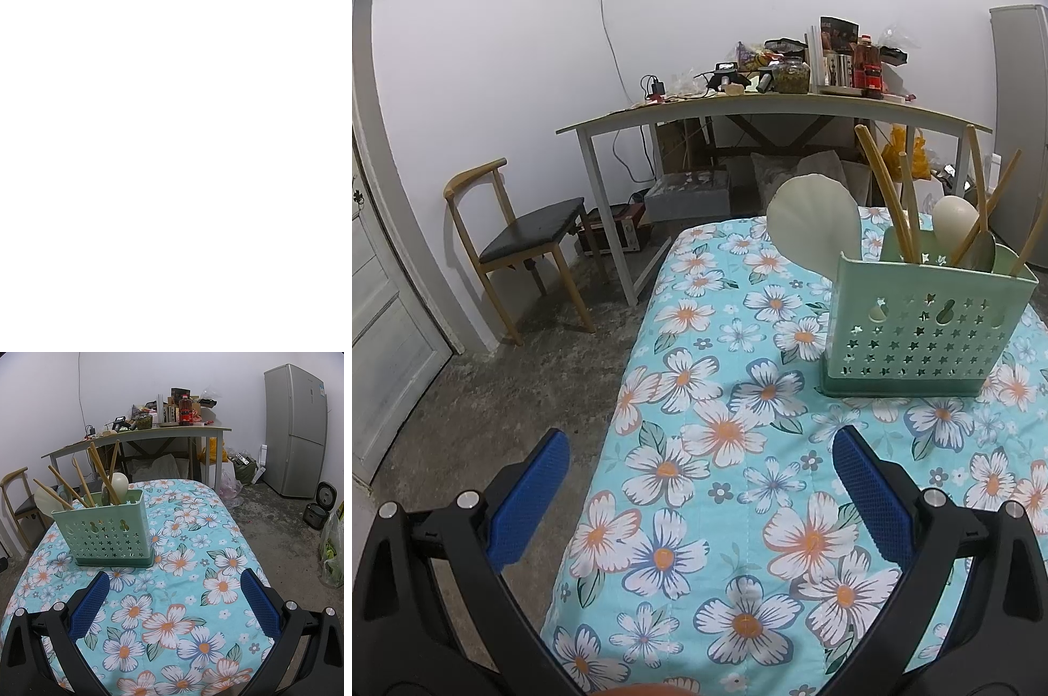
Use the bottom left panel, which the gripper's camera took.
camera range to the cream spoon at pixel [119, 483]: 281 millimeters
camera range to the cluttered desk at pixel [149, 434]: 764 millimeters
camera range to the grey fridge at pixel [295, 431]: 1132 millimeters
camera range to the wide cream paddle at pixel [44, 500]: 253 millimeters
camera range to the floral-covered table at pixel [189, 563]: 309 millimeters
